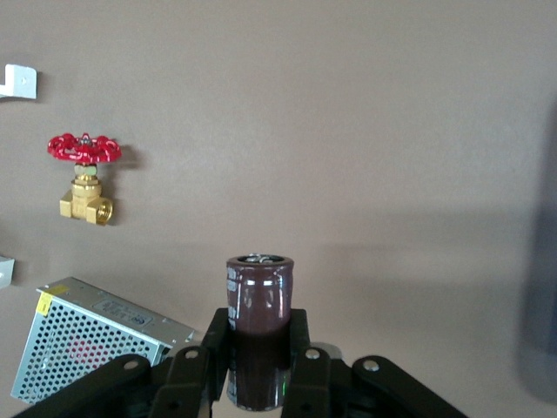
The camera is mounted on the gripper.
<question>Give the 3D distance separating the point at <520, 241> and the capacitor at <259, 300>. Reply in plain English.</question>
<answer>Best guess: 24 centimeters.</answer>
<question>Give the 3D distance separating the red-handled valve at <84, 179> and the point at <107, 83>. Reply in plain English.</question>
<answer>Best guess: 9 centimeters.</answer>
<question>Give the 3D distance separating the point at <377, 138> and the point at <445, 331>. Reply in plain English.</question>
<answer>Best guess: 17 centimeters.</answer>
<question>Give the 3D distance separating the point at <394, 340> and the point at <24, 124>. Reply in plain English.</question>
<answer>Best guess: 38 centimeters.</answer>
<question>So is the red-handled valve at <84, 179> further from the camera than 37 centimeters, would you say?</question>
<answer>No.</answer>
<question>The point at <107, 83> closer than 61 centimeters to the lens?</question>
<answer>Yes.</answer>
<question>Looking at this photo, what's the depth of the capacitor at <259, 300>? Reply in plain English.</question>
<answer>About 14 centimeters.</answer>
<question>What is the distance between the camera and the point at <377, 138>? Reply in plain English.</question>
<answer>Depth: 28 centimeters.</answer>
